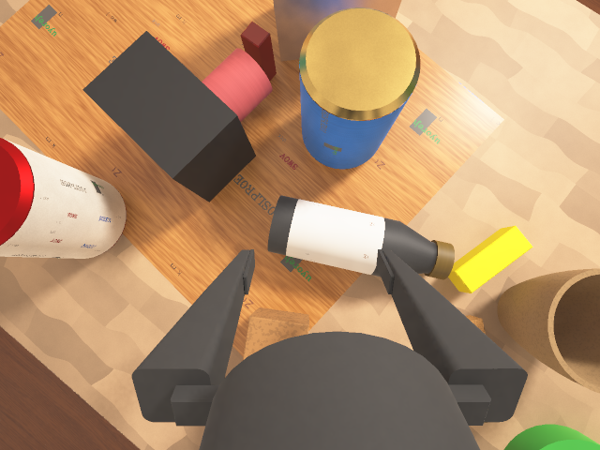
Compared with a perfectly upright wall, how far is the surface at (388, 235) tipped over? Approximately 72 deg.
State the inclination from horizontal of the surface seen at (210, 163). Approximately 90 deg.
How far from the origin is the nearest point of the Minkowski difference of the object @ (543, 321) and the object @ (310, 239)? Approximately 5.0 centimetres.
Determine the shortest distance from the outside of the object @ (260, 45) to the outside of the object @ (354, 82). Approximately 4.7 centimetres.
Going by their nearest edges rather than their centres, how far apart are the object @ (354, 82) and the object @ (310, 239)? Approximately 3.8 centimetres.
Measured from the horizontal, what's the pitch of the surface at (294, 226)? Approximately 3 deg.
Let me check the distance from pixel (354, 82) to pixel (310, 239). Approximately 11.2 centimetres.
